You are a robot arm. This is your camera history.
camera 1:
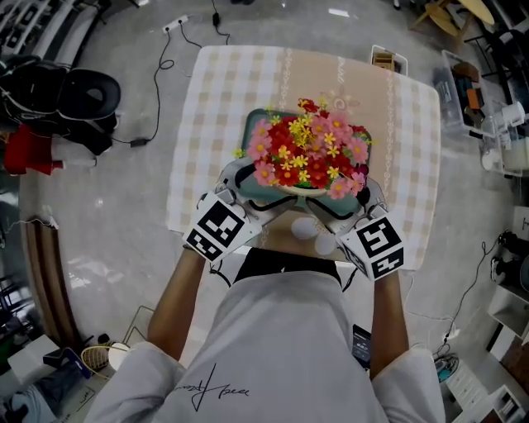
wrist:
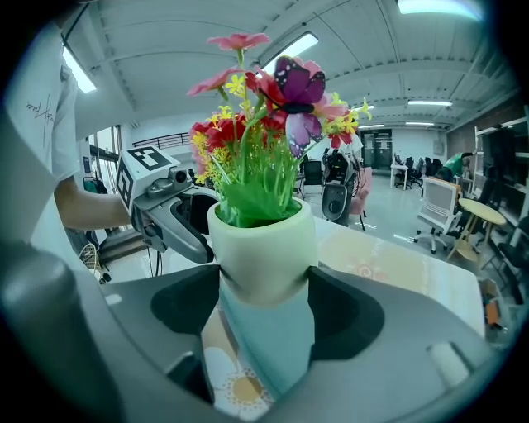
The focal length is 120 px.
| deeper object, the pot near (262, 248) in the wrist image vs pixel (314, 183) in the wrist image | Pixel (314, 183) in the wrist image. |
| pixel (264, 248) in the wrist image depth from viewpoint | 7.3 cm. |
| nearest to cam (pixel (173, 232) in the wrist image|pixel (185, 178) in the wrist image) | Pixel (173, 232) in the wrist image. |
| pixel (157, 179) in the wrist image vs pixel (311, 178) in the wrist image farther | Pixel (311, 178) in the wrist image. |
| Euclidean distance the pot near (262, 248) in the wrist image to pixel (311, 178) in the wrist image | 350.2 cm. |
